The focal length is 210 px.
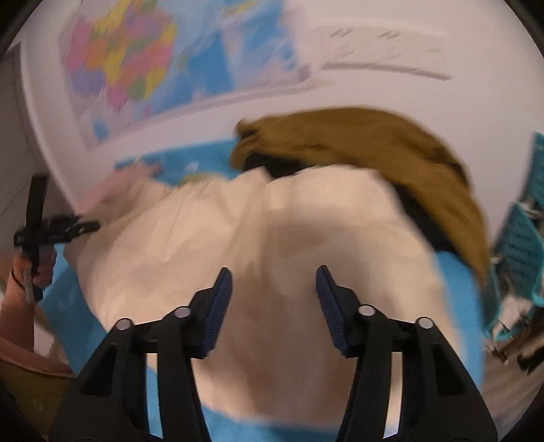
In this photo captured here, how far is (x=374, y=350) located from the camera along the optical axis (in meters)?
0.05

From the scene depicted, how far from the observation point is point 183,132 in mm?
452

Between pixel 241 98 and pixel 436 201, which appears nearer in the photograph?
pixel 436 201

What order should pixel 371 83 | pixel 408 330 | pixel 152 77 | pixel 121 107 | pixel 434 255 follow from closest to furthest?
pixel 408 330 < pixel 434 255 < pixel 371 83 < pixel 152 77 < pixel 121 107

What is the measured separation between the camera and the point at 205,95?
1.227 feet

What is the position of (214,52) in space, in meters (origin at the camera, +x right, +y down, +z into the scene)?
(-0.116, -0.324, 0.302)

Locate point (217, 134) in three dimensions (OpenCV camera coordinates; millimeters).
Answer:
(-125, -189, 434)

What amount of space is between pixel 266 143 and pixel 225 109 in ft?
0.48

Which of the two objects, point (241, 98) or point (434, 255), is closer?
point (434, 255)

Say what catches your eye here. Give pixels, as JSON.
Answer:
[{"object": "cream garment", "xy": [272, 224]}]

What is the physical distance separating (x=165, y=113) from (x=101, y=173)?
552mm

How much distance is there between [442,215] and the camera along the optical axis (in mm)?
170

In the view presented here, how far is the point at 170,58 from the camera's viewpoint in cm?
31.9

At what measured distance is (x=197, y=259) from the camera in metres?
0.18

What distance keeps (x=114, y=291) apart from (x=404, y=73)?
0.52m

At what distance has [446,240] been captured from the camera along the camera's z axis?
170 millimetres

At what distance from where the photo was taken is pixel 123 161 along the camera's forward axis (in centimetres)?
58.6

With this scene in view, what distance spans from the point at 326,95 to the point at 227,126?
216 millimetres
